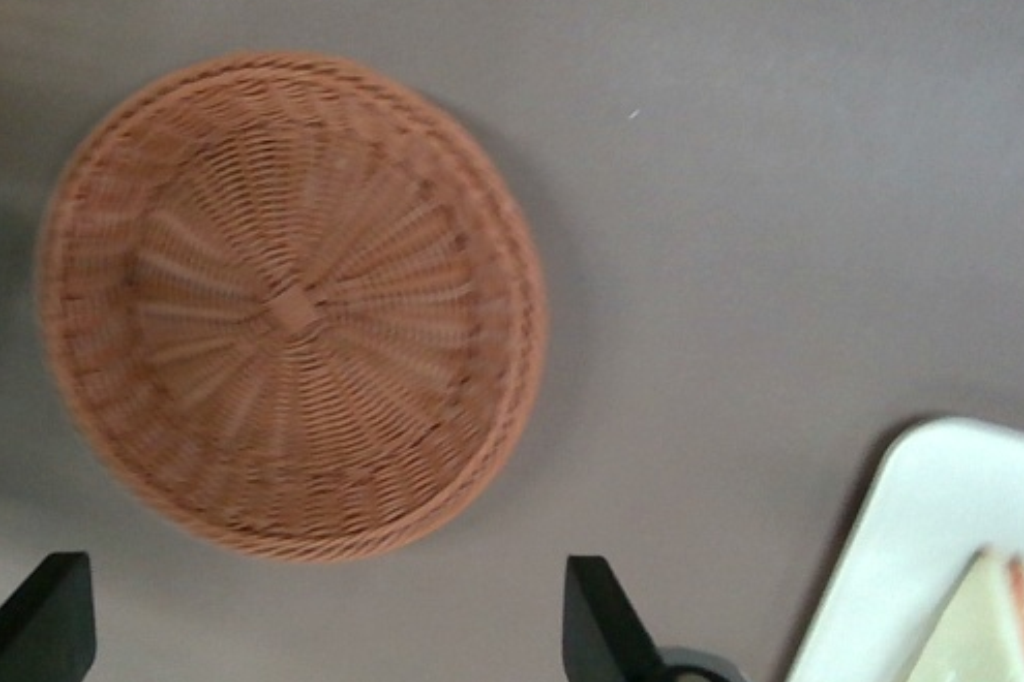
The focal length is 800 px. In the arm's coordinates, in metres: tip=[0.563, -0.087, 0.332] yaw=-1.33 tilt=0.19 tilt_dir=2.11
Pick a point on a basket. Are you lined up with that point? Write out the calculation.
Basket: pixel (290, 333)
Spot straight below the gripper: (465, 285)
Gap right in the picture ≈ -0.105 m
Gap up in the picture ≈ -0.033 m
Picture right, in the arm's axes = (cos(yaw), sin(yaw)) = (cos(-1.33), sin(-1.33)) = (0.238, -0.971)
Picture up, in the arm's axes = (-sin(yaw), cos(yaw)) = (0.971, 0.238)
Move = gap right · picture right + gap up · picture up = -0.105 · (0.238, -0.971) + (-0.033) · (0.971, 0.238) = (-0.057, 0.094) m
Target = tip + move = (0.563, -0.087) + (-0.057, 0.094) = (0.506, 0.007) m
Length of the move = √((-0.057)² + 0.094²) = 0.110 m
Lined up (within 0.02 m)? 0.110 ≥ 0.02, so no
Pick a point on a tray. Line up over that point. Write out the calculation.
Tray: pixel (911, 517)
Spot straight below the gripper: (465, 285)
Gap right in the picture ≈ 0.258 m
Gap up in the picture ≈ -0.134 m
Picture right, in the arm's axes = (cos(yaw), sin(yaw)) = (cos(-1.33), sin(-1.33)) = (0.238, -0.971)
Picture up, in the arm's axes = (-sin(yaw), cos(yaw)) = (0.971, 0.238)
Move = gap right · picture right + gap up · picture up = 0.258 · (0.238, -0.971) + (-0.134) · (0.971, 0.238) = (-0.069, -0.282) m
Target = tip + move = (0.563, -0.087) + (-0.069, -0.282) = (0.494, -0.369) m
Length of the move = √((-0.069)² + (-0.282)²) = 0.290 m
Lined up before the move (within 0.02 m)? 0.290 ≥ 0.02, so no
